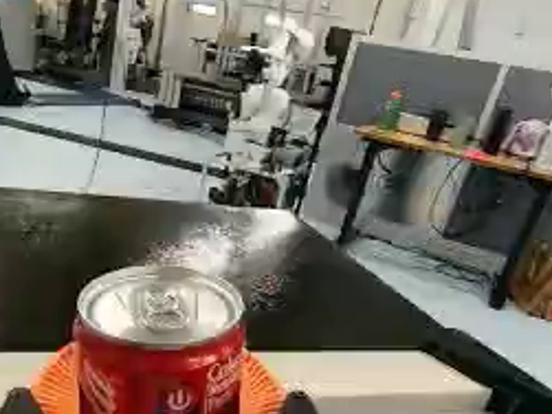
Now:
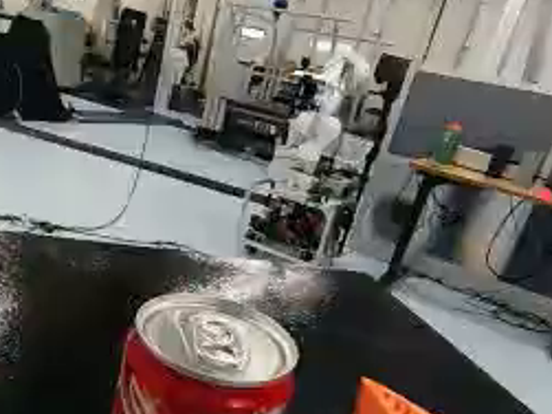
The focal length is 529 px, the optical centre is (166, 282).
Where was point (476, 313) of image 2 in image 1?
[422, 269]
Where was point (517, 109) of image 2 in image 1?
[452, 75]
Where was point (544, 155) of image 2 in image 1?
[477, 117]
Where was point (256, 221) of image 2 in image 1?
[214, 193]
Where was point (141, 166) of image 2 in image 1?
[100, 146]
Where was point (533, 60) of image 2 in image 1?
[467, 28]
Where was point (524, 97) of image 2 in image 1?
[458, 64]
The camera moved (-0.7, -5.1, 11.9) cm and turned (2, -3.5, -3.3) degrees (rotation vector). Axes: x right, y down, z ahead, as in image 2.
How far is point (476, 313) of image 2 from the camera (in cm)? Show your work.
Same point in image 1: (422, 269)
Lens distortion: small
With the camera's turn undone = (422, 269) rotated by (-2, 3.5, 3.3) degrees = (463, 304)
Parallax in x = 463 - 476 = -13 px
Pixels from centre = 463 - 166 = 297 px
Depth = (focal length * move right - pixels from centre * move ahead) / parallax = (529 * (-0.7) - 297 * 11.9) / (-13) = (-370.3 - 3534.3) / (-13) = -3904.6 / (-13) = 300.4 cm
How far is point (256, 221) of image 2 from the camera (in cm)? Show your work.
Same point in image 1: (214, 193)
Lens distortion: small
With the camera's turn undone = (214, 193) rotated by (-2, 3.5, 3.3) degrees = (251, 215)
Parallax in y = 215 - 221 = -6 px, too small to triangulate
Depth by eye ~ 313.2 cm
